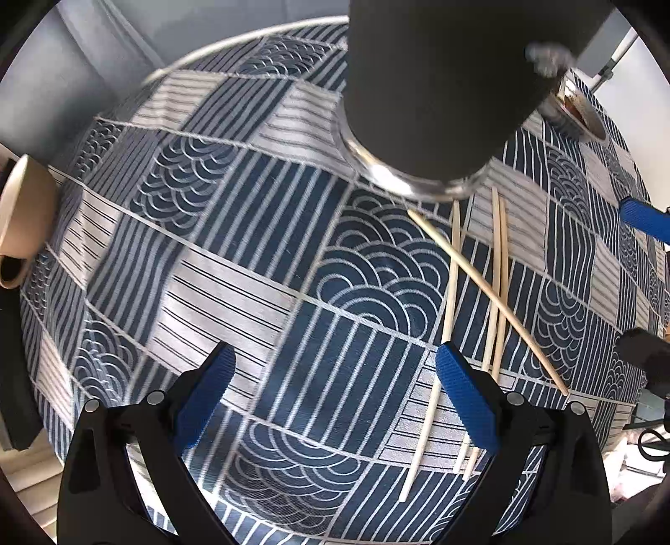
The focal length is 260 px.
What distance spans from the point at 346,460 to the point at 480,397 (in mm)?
91

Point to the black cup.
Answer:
(444,92)

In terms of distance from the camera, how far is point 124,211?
0.452 ft

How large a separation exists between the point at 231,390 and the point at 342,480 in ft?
0.273

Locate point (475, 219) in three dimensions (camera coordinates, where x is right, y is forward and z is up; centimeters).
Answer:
(9.1, 14.8, 3.7)

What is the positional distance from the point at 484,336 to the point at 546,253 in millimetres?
89

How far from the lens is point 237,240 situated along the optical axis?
0.139 meters

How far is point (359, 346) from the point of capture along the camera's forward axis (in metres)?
0.131

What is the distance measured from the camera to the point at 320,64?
0.551ft

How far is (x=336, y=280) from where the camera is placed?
0.137 meters

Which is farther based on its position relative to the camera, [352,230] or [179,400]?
[352,230]

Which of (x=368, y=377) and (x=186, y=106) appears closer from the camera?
(x=368, y=377)

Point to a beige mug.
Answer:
[21,210]

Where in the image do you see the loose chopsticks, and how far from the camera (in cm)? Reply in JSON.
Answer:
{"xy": [496, 277], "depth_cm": 14.1}

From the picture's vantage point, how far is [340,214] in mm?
144

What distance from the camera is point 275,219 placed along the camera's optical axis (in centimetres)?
14.2

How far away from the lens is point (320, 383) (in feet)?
0.418

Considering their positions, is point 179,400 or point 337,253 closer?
point 179,400

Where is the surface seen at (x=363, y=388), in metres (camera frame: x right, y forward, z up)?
(0.015, 0.127, -0.060)

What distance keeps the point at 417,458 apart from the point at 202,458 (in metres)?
0.131
